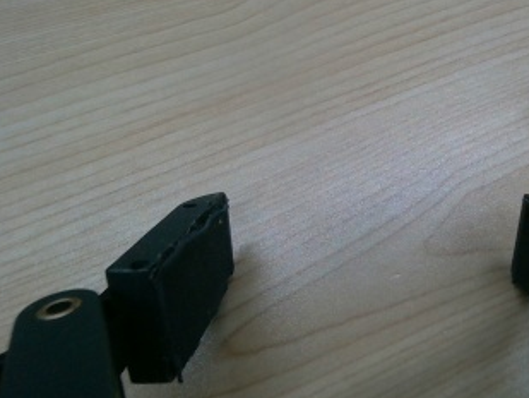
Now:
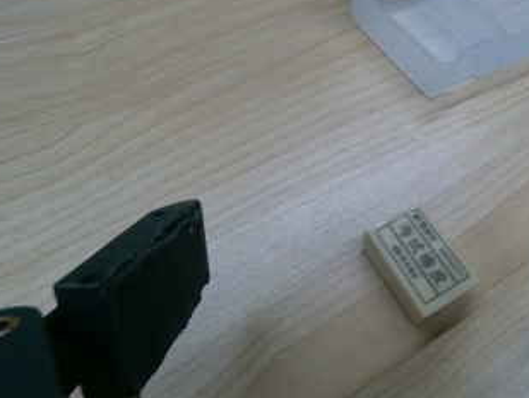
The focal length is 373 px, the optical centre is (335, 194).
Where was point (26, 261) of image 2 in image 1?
[219, 100]
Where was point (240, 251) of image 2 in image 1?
[420, 107]
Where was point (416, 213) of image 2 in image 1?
out of view
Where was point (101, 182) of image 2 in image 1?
[278, 44]
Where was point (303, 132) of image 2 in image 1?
[468, 16]
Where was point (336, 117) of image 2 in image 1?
[498, 5]
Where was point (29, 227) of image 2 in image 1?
[218, 74]
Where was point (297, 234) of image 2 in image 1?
[473, 98]
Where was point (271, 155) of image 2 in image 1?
[438, 32]
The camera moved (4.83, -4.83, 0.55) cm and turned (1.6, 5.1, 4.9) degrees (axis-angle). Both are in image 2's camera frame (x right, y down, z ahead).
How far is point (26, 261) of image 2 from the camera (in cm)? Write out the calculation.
Match in image 1: (219, 100)
Lens distortion: small
Corrected for the turn = (219, 100) rotated by (-1.6, -5.1, -4.9) degrees = (175, 120)
Parallax in x = 175 - 26 = 149 px
Pixels from centre = 175 - 335 = -160 px
Depth = (focal length · move right - pixels from centre · move ahead) / parallax = (373 · 4.83 - (-160) · 0.55) / 149 = (1801.59 - (-88)) / 149 = 1889.59 / 149 = 12.7 cm
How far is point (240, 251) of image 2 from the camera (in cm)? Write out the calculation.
Match in image 1: (420, 107)
Lens distortion: small
Corrected for the turn = (420, 107) rotated by (-1.6, -5.1, -4.9) degrees = (378, 114)
Parallax in x = 378 - 240 = 138 px
Pixels from centre = 378 - 335 = 43 px
Depth = (focal length · move right - pixels from centre · move ahead) / parallax = (373 · 4.83 - 43 · 0.55) / 138 = (1801.59 - 23.65) / 138 = 1777.94 / 138 = 12.9 cm
